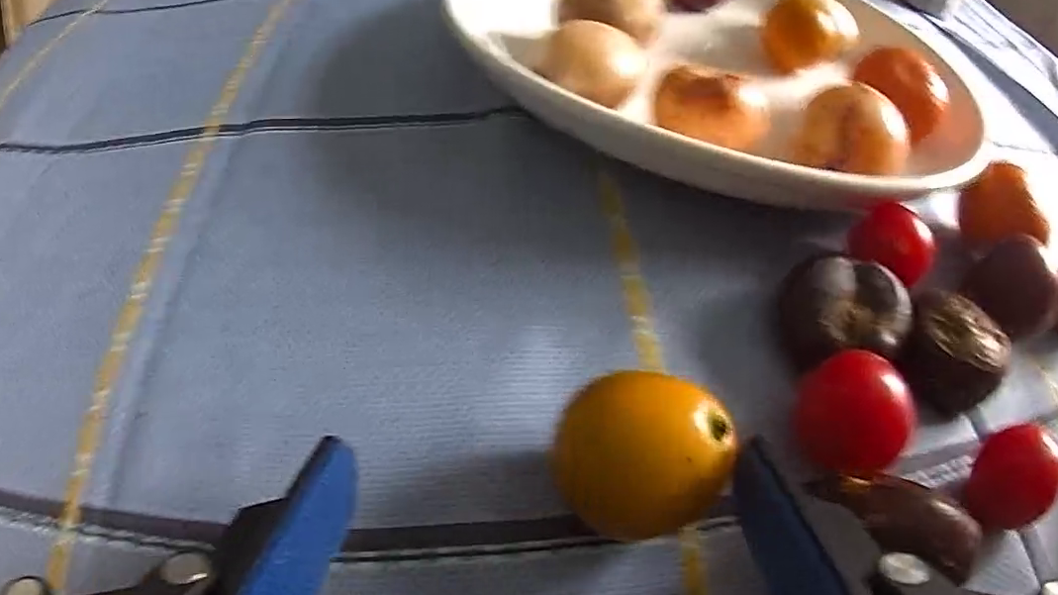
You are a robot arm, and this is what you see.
In the camera's view, which way would the yellow-orange round fruit at (807, 29) need to slide to line up with the yellow fruit at (647, 449): right or left?
(A) left (B) right
A
Which side of the yellow-orange round fruit at (807, 29), right or left in the image, would need padding to protect it from a sideways knock against the yellow fruit at (647, 449)?
(A) left (B) right
A
Dragging both straight at the camera, does the yellow-orange round fruit at (807, 29) reach it before the yellow fruit at (647, 449)?
(A) no (B) yes
A
